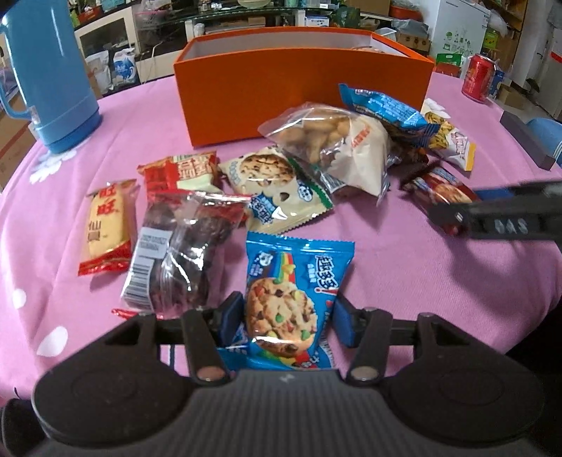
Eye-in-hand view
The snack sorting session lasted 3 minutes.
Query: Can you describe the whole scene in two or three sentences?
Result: A black gripper is at a blue snack packet on a table with a pink cover. Other colorful packets are spread around it, with an orange box behind them. A blue pitcher stands at the left, and a cluttered room is visible in the background.
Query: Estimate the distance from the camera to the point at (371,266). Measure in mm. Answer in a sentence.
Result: I'd estimate 185 mm.
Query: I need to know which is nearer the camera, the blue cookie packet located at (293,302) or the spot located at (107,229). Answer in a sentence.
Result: The blue cookie packet is in front.
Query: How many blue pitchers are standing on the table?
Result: One pitcher
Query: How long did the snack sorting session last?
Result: The snack sorting session lasted 3 minutes.
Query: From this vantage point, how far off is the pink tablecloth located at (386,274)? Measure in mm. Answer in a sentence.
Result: It's 181 mm away.
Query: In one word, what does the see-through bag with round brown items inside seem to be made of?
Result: Plastic
